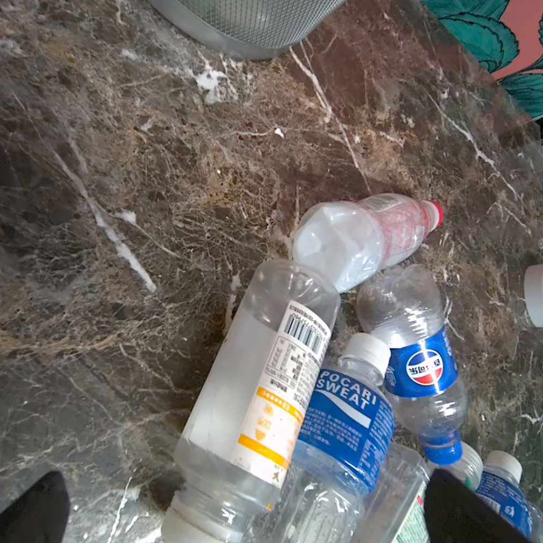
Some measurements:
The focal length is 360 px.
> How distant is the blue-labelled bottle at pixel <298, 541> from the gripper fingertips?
120 millimetres
